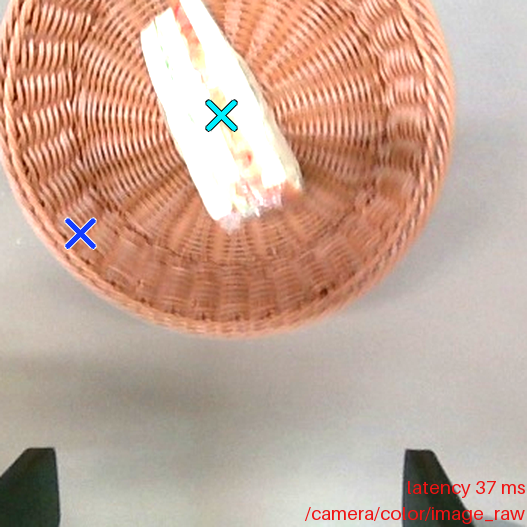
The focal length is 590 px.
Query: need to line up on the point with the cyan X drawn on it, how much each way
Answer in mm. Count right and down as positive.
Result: (-19, -109)
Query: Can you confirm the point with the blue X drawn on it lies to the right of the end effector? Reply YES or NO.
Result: NO
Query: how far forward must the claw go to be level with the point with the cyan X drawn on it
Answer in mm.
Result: 186
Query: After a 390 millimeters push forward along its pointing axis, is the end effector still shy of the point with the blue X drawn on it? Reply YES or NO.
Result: NO
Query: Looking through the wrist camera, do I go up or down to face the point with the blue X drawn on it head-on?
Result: up
